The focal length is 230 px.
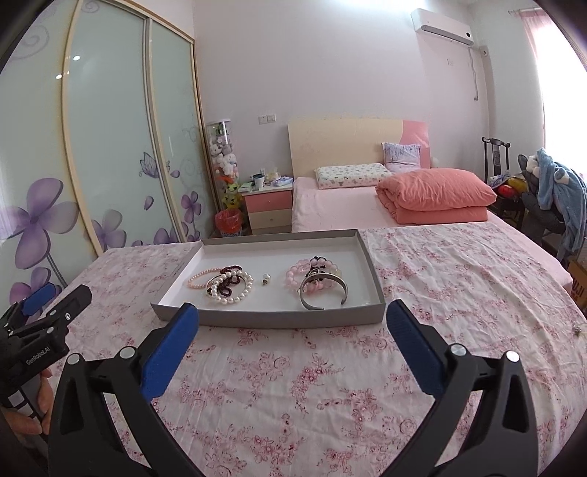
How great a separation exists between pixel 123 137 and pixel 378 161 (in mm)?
2198

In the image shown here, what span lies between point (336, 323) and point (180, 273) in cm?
28.3

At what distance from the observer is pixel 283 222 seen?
2127 mm

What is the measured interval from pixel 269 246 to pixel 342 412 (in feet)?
1.093

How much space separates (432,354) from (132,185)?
154.0cm

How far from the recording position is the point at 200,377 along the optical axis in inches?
8.17

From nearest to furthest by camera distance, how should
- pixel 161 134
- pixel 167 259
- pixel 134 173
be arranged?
pixel 167 259, pixel 134 173, pixel 161 134

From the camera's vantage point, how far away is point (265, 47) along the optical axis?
1672mm

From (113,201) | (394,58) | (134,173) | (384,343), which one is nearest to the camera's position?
(384,343)

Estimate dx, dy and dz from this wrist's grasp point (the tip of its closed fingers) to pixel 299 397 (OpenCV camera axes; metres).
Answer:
(0.005, 0.121, 0.055)

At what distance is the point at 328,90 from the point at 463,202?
5.449 ft

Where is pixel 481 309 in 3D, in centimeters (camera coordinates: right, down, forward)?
(26.7, 10.1, 22.7)

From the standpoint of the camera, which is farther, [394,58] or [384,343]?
[394,58]

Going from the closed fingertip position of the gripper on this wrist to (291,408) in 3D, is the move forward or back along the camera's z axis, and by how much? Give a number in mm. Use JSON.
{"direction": "forward", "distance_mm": 44}

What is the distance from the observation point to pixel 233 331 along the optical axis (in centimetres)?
27.2

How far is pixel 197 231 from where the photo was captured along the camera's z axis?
1924mm

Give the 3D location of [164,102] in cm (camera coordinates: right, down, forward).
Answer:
(-102.2, -107.4, 133.9)

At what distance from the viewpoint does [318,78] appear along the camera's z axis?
183.0cm

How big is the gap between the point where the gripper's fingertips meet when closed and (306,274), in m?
0.234

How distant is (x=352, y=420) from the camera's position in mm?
152

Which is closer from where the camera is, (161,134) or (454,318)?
(454,318)

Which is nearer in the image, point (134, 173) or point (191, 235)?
point (134, 173)

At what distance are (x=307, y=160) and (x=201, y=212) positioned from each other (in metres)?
1.144

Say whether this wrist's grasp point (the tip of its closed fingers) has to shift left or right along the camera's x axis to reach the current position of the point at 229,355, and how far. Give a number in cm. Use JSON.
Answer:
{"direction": "left", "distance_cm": 7.7}

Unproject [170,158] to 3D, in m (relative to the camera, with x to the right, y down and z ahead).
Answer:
(-0.961, -0.623, 1.513)

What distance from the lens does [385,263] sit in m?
0.368

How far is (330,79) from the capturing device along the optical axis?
1.827m
